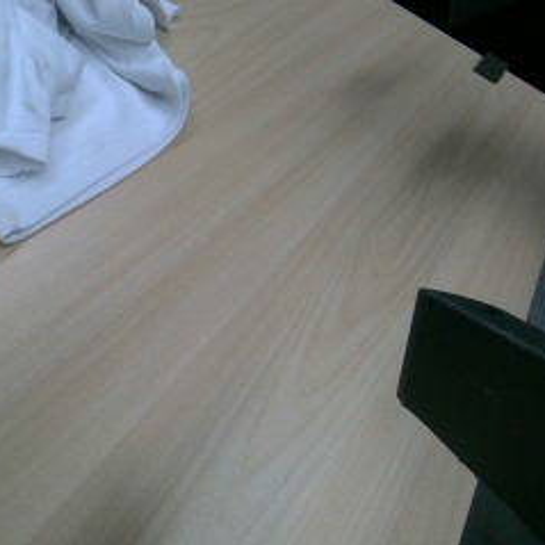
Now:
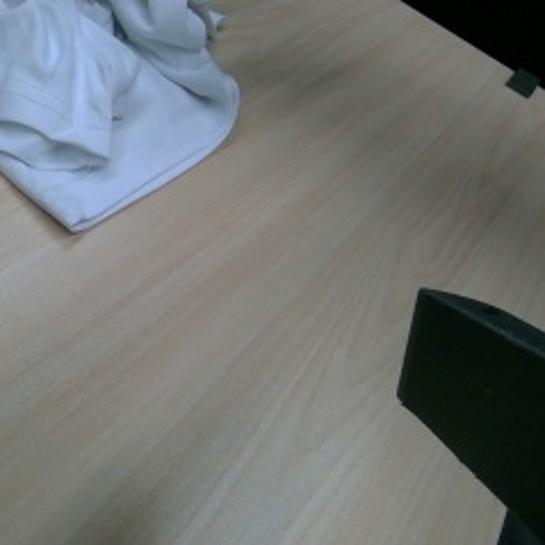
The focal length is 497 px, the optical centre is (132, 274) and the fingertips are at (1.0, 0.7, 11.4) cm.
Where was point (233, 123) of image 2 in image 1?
[184, 119]
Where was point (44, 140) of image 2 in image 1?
out of view
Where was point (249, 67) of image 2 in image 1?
[207, 58]
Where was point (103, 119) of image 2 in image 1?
[40, 121]
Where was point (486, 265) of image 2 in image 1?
[450, 261]
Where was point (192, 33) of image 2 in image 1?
[139, 25]
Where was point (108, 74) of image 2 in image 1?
[46, 72]
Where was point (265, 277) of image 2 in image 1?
[215, 283]
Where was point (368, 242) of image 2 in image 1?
[326, 241]
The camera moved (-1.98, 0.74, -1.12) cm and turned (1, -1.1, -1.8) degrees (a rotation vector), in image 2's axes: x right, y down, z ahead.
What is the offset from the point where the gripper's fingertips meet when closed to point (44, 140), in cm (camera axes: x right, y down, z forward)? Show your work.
Match in image 1: out of view, so can't triangulate
Estimated depth: about 21.0 cm
Right of the camera = (x - centre x) * depth / focal length = (44 - 132) * 21.0 / 497 = -3.7 cm
Down from the camera = (y - centre y) * depth / focal length = (140 - 274) * 21.0 / 497 = -5.7 cm
Offset = (right, down, depth) - fingertips = (-3.7, -5.7, 21.0) - (1.0, 0.7, 11.4) = (-4.7, -6.4, 9.6) cm
Is that point where the fingertips would close? no
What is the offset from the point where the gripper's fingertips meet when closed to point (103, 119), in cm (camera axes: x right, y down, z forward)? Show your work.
Match in image 1: (40, 121)
Lens distortion: small
Corrected for the turn = (40, 121) rotated by (-1, 1.1, 1.8) degrees = (55, 128)
Disparity in x = 55 - 103 = -48 px
Pixels from centre = 55 - 132 = -77 px
Depth = (focal length * move right - pixels from centre * move ahead) / disparity = (497 * (-1.98) - (-77) * (-1.12)) / (-48) = (-984.06 - 86.24) / (-48) = -1070.3 / (-48) = 22.3 cm
Right of the camera = (x - centre x) * depth / focal length = (103 - 132) * 22.3 / 497 = -1.3 cm
Down from the camera = (y - centre y) * depth / focal length = (119 - 274) * 22.3 / 497 = -7.0 cm
Offset = (right, down, depth) - fingertips = (-1.3, -7.0, 22.3) - (1.0, 0.7, 11.4) = (-2.3, -7.7, 10.9) cm
Is that point where the fingertips would close? no
